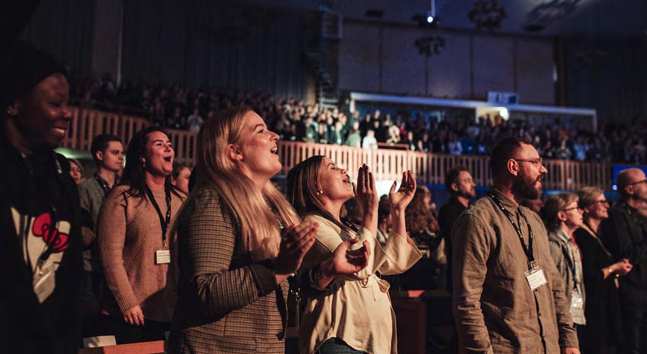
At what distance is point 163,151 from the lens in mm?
2537

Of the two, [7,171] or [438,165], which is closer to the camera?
[7,171]

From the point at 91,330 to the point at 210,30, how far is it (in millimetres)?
15435

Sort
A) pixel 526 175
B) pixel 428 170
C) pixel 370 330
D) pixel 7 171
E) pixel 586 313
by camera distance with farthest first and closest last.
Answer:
pixel 428 170
pixel 586 313
pixel 526 175
pixel 370 330
pixel 7 171

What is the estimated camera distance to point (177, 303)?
1.46 meters

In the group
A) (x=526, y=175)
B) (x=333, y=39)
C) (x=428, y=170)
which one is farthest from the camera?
(x=333, y=39)

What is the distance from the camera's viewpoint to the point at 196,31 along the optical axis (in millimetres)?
16500

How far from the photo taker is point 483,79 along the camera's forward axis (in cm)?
1869

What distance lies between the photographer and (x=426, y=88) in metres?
18.3

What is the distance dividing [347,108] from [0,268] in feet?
53.1

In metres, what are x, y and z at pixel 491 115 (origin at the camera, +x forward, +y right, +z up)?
(18.20, 5.48, 2.02)

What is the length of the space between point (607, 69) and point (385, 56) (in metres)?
7.85

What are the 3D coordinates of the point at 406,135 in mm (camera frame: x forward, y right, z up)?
(13508, 2012, 1010)

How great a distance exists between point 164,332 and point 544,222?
261 centimetres

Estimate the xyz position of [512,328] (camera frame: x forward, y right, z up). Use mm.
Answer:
(2160, 730, -587)

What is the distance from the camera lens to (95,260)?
2.90 meters

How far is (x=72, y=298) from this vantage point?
47.1 inches

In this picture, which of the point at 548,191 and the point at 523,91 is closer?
the point at 548,191

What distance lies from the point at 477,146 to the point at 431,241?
10.1 meters

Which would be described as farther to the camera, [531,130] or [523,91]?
[523,91]

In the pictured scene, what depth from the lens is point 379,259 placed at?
1.94 m

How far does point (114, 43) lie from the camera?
48.3 feet

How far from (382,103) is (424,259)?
528 inches
